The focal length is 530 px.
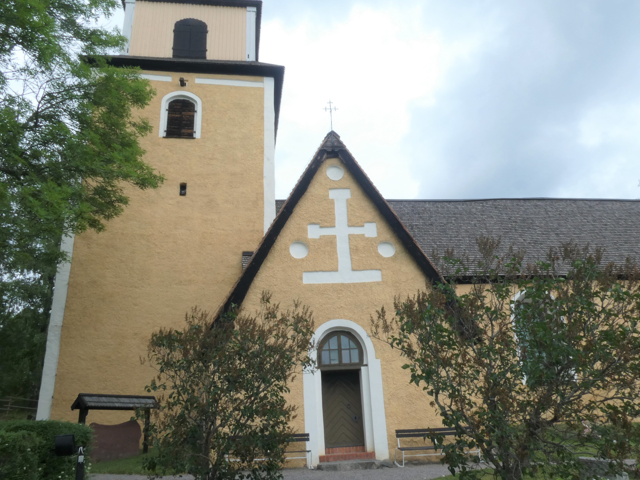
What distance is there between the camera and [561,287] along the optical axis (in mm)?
5832

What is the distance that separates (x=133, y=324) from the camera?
47.5 ft

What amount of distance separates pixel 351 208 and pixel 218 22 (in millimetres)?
11034

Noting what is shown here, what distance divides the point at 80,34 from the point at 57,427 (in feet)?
24.5

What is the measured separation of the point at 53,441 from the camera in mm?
8564

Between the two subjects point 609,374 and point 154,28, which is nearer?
point 609,374

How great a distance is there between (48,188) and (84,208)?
87 cm

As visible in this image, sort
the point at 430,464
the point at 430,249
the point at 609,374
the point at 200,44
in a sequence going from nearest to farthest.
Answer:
the point at 609,374
the point at 430,464
the point at 430,249
the point at 200,44

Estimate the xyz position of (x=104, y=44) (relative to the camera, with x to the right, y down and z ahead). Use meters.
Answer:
(-4.45, -4.04, 11.11)

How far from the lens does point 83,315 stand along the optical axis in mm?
14434

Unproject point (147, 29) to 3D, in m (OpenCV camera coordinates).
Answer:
(-5.99, -7.32, 18.59)

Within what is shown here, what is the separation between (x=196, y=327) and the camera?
7.51 meters

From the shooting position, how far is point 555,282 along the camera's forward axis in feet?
19.0

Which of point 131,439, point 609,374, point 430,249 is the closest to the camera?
point 609,374

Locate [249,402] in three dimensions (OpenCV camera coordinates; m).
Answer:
(-0.95, 2.20, 7.29)

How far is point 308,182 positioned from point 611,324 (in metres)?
7.68

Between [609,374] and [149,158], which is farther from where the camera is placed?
[149,158]

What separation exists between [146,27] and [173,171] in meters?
5.95

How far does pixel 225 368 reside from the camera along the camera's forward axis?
719 cm

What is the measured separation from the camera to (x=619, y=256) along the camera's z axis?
1630 centimetres

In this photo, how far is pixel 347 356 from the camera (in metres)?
11.3

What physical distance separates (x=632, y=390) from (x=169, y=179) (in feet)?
45.6
